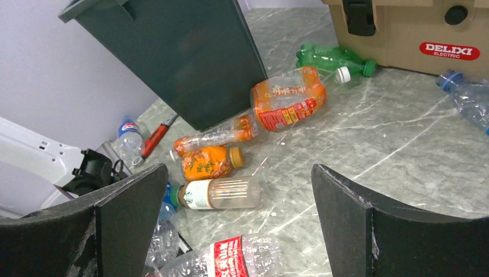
Question: is the robot's hand on the left or right of the white cap at (343,77) in this shot?
Answer: left

Question: With the gripper camera fixed, should the red-and-white label at (467,53) be shifted right or left to centre it horizontally?
Answer: left

Question: so is the green bottle at (335,59) more than 200 millimeters from the fingertips in a straight line or what? Yes or no?
Answer: yes

